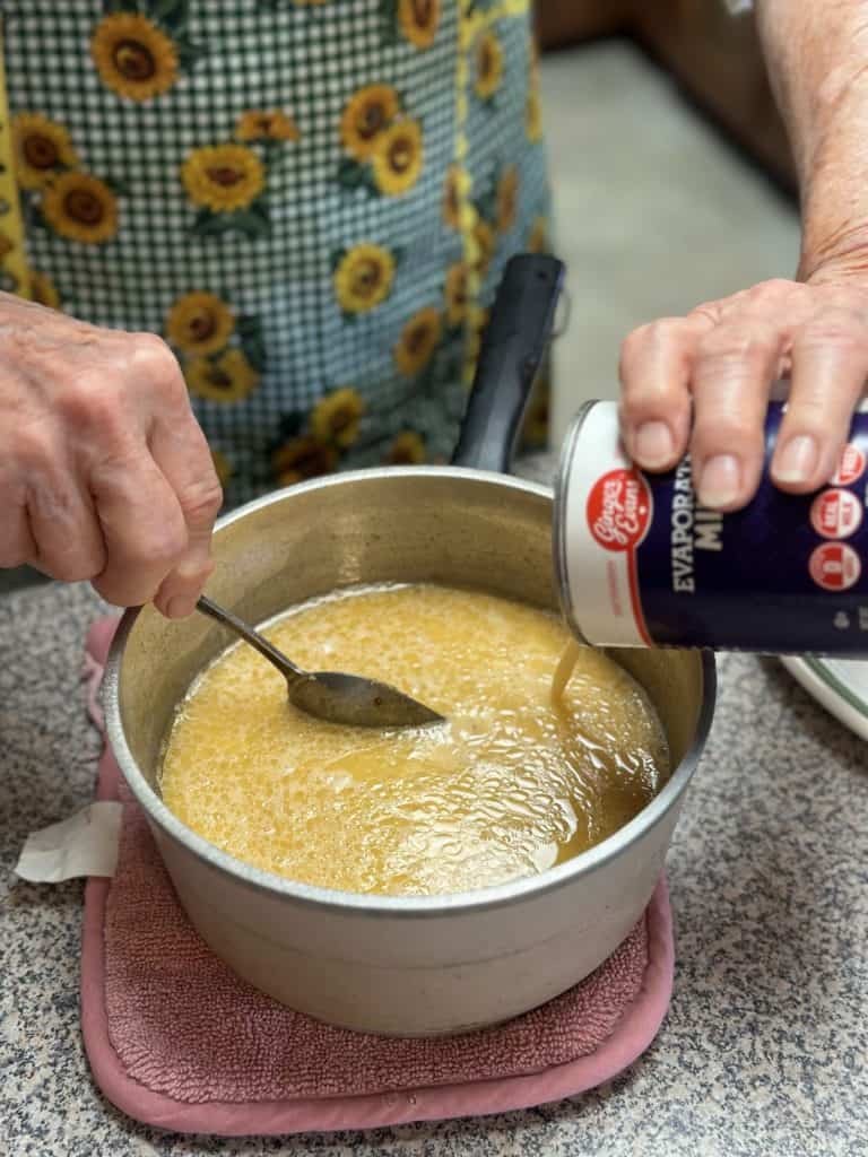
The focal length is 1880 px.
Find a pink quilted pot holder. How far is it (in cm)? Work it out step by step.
Location: (300, 1059)
Opposite edges: (83, 984), (628, 1063)
Span in the image = sqrt((628 - 83)**2 + (1063 - 984)**2) = 551 px
Actual span ~ 17.7 cm
Distance = focal length * actual span / span in the image = 1880 * 17.7 / 551 = 60.4 cm
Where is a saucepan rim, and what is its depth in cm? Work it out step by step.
Location: (390, 902)
Opposite edges: (103, 703), (673, 805)
Span in the image = sqrt((673 - 103)**2 + (805 - 703)**2) = 579 px
Actual span ~ 16.9 cm
Distance = focal length * actual span / span in the image = 1880 * 16.9 / 579 = 54.9 cm
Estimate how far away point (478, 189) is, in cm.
86.2
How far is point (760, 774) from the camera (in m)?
0.70
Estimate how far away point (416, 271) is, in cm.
86.0
